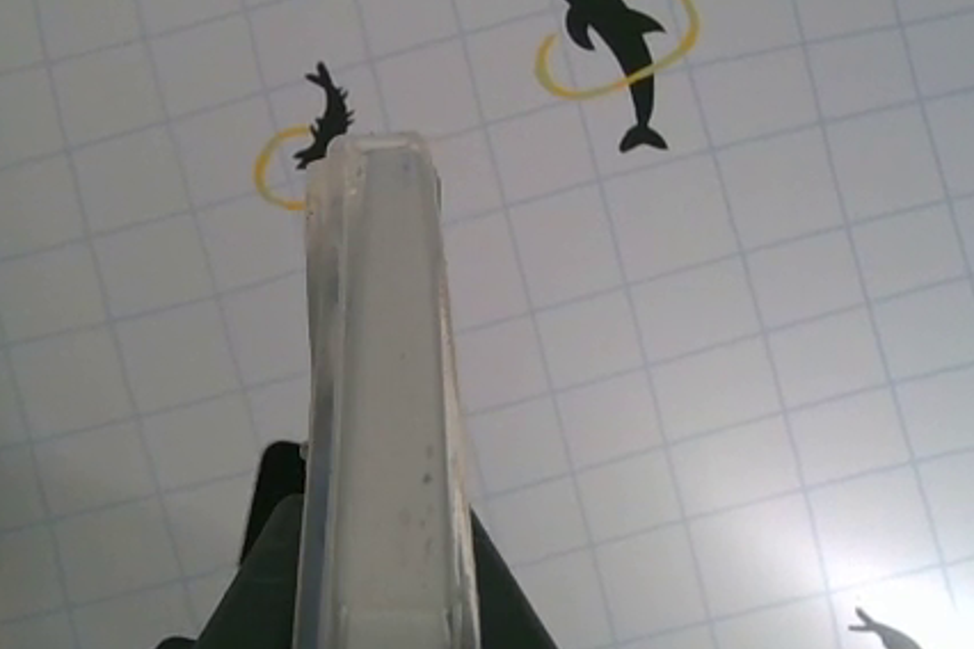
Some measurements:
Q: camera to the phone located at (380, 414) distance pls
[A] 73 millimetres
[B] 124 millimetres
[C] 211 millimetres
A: A
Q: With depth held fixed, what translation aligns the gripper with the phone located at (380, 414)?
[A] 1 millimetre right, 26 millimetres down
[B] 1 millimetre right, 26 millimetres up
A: B
